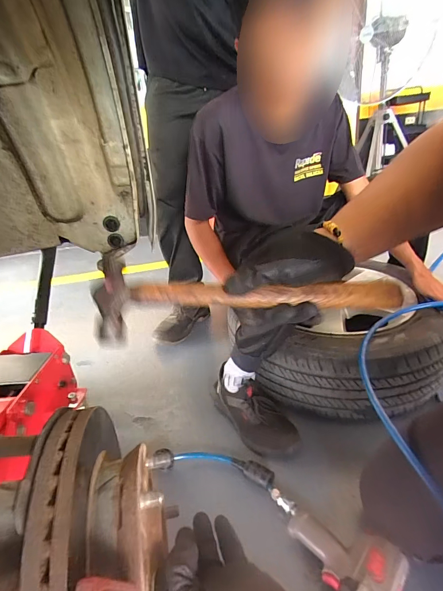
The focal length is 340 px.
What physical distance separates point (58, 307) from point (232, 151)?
44.22 inches

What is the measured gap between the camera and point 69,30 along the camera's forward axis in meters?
0.333

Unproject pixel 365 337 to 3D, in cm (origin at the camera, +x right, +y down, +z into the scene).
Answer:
(31.9, 9.3, 75.1)

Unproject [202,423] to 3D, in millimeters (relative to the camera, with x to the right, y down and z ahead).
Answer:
(-51, 338, 895)

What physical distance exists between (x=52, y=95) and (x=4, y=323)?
4.890 feet

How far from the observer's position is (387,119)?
2085mm

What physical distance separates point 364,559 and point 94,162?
2.322 feet

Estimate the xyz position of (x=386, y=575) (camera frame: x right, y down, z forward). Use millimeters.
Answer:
(244, 414, 503)

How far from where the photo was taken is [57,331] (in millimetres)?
1368

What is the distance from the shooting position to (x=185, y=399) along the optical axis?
981 millimetres

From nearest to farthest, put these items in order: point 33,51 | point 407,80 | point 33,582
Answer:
1. point 33,582
2. point 33,51
3. point 407,80

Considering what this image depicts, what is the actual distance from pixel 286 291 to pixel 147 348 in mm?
876

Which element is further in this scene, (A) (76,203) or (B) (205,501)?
(B) (205,501)

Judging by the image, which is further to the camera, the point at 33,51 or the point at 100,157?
the point at 100,157

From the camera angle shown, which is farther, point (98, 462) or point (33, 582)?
point (98, 462)

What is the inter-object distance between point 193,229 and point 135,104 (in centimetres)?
51.4

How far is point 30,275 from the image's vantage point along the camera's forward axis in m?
1.711

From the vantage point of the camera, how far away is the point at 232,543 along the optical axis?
0.338 metres

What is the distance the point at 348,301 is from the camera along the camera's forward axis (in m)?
0.380

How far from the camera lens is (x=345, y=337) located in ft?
2.598

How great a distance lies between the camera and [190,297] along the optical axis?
367mm

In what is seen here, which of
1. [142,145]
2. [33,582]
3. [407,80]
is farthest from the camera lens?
[407,80]

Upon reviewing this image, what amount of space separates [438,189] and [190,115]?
2.638 feet
